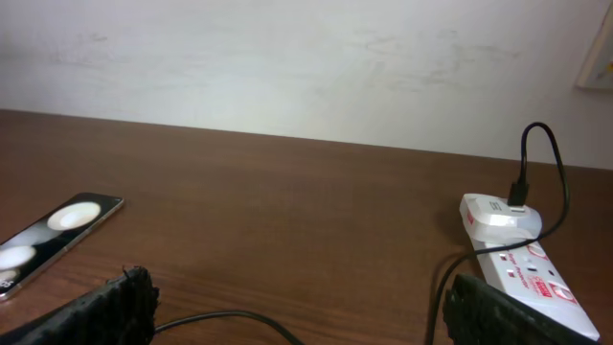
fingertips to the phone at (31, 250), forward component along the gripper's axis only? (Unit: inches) 7.7 in
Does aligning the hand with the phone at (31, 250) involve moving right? Nope
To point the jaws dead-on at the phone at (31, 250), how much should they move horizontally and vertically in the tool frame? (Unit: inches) Left by 11.7 in, down by 5.8 in
